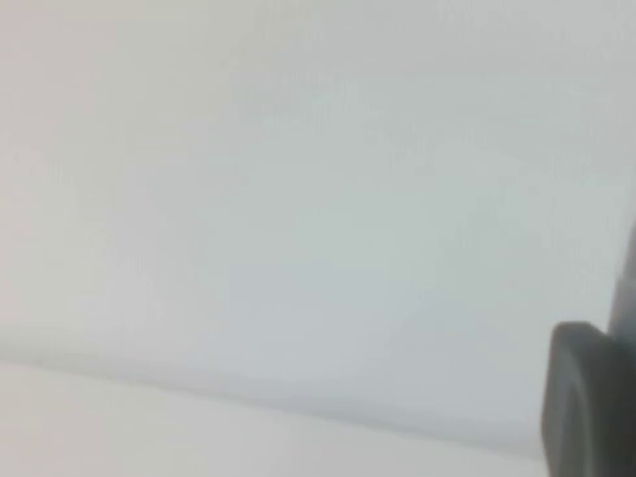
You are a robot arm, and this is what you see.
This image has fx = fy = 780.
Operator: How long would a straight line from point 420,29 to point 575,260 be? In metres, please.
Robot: around 0.163 m
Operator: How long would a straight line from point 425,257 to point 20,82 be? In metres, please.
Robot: around 0.312 m
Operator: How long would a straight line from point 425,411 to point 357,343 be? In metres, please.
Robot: around 0.066 m
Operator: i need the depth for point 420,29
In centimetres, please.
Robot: around 44.6 cm
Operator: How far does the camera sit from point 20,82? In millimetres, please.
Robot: around 559 mm
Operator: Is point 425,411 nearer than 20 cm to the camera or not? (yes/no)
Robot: no
